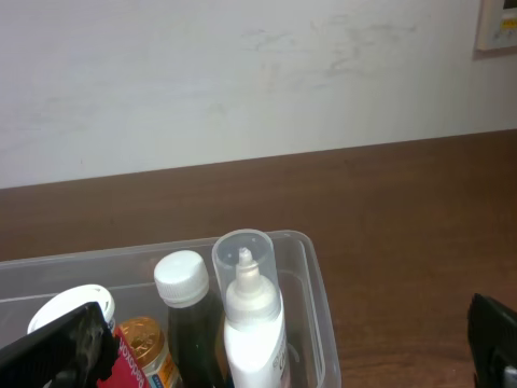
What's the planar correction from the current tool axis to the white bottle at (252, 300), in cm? 1.0 cm to the left; 4.6 cm down.
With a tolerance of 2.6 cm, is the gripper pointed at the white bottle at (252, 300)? No.
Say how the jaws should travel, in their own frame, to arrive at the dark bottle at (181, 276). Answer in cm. 5.2 cm to the left; 5.5 cm down; 8.9 cm forward.
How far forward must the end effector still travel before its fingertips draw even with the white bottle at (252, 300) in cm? 6.0 cm.
